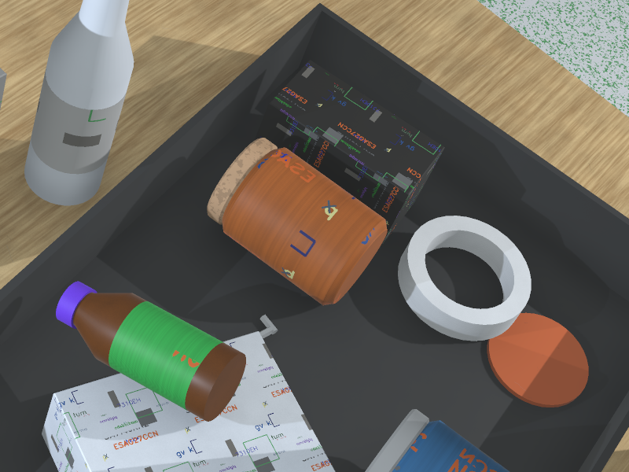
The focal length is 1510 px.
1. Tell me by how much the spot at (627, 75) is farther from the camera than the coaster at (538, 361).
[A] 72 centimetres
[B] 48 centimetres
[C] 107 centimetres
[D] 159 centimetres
[D]
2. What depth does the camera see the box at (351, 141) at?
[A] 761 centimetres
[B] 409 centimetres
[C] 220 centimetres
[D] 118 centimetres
[D]
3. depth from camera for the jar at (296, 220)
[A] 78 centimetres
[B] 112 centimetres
[B]
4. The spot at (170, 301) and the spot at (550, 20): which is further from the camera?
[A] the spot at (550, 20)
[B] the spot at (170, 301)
[A]
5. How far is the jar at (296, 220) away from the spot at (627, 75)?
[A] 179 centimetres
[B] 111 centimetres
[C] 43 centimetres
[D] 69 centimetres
[A]
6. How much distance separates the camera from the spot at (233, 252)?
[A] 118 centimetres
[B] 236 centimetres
[A]
